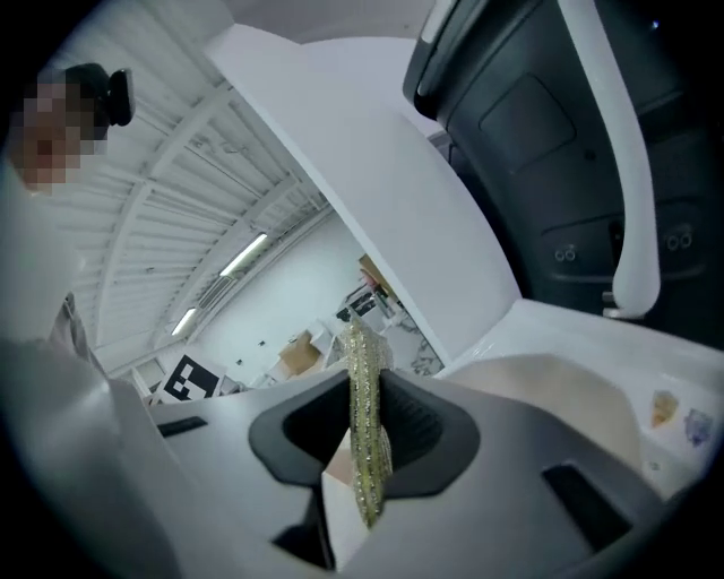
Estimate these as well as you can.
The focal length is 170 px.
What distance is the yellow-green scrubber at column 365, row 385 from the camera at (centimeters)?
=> About 8.8 cm.
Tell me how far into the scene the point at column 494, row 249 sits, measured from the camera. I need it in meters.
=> About 0.323 m.
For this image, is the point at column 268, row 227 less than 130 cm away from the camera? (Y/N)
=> N.
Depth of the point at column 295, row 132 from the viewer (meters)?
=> About 0.278 m.
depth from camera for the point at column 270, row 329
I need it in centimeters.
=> About 411.2 cm.
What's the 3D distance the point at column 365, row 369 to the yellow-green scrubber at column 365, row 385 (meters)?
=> About 0.009 m.
